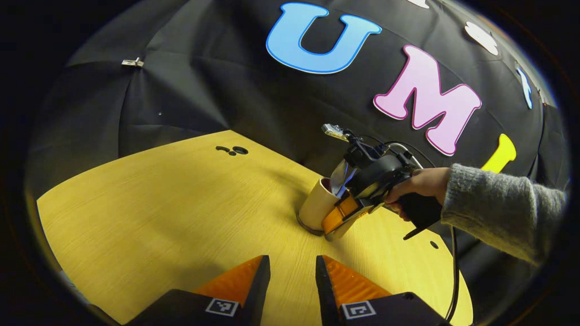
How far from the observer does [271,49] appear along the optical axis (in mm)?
468

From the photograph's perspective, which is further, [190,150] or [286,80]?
[286,80]

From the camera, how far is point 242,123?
0.656m

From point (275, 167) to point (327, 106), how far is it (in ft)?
0.899

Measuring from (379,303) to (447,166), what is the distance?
658 mm

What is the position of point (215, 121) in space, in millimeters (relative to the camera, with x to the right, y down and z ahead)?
(-287, -187, 640)

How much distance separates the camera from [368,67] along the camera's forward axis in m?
0.436

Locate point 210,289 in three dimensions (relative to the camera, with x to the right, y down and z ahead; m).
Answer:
(-0.051, 0.088, 0.078)

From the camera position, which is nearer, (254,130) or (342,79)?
(342,79)

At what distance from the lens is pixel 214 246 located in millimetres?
229

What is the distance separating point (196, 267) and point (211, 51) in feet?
2.345

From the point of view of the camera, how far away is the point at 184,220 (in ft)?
0.807

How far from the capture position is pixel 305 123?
0.590m

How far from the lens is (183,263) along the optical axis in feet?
0.581

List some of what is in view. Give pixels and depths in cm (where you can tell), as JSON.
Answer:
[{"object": "hanging cable", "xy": [456, 286]}, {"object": "yellow wooden table", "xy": [161, 213], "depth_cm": 23.1}, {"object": "round coaster", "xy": [305, 227], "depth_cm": 35.3}, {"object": "grey sleeve", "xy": [502, 210]}, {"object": "cream cup", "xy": [316, 207], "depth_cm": 33.8}]

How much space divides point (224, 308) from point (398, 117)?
0.598 meters

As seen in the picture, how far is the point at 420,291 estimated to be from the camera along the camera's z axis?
242 millimetres

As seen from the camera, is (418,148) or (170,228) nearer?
(170,228)
